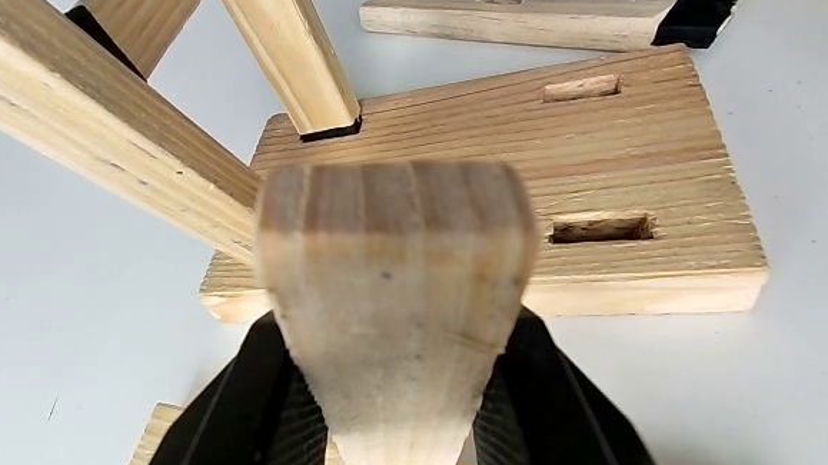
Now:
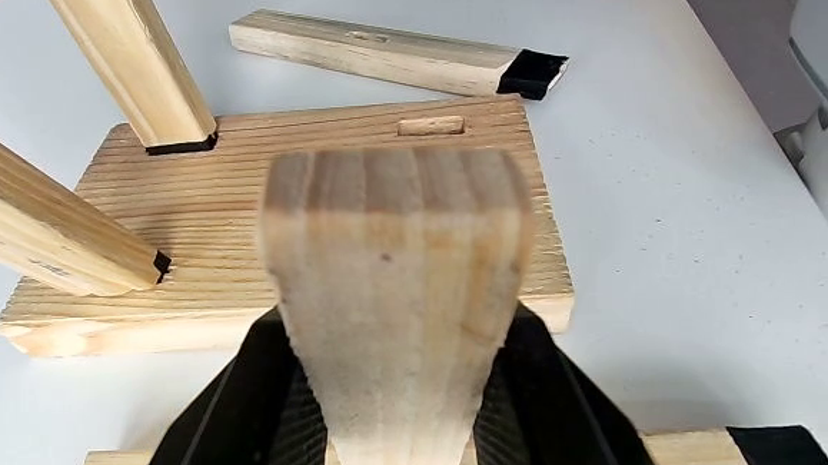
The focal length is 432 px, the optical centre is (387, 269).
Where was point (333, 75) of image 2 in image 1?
[464, 44]
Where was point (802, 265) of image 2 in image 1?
out of view
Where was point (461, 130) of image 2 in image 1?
[615, 91]
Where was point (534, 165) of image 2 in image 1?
[709, 123]
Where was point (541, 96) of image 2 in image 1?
[708, 44]
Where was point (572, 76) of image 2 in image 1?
[747, 17]
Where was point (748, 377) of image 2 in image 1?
out of view
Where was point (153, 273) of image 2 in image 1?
hidden
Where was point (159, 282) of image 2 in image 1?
hidden
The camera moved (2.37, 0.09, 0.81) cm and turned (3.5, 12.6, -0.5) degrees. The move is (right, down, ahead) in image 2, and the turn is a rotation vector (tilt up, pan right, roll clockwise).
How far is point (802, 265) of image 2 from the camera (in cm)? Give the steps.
Match in image 1: out of view, so can't triangulate
Depth ≈ 18.3 cm
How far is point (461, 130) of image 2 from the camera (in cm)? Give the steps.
Match in image 1: (615, 91)
Lens distortion: small
With the camera's turn undone = (615, 91) rotated by (-3.5, -12.6, 0.5) degrees = (502, 136)
Shift in x = 502 - 461 = 41 px
Pixels from centre = 502 - 387 = 115 px
Depth = (focal length × move right - pixels from centre × move ahead) / shift = (432 × 2.37 - 115 × 0.81) / 41 = (1023.84 - 93.15) / 41 = 930.69 / 41 = 22.7 cm
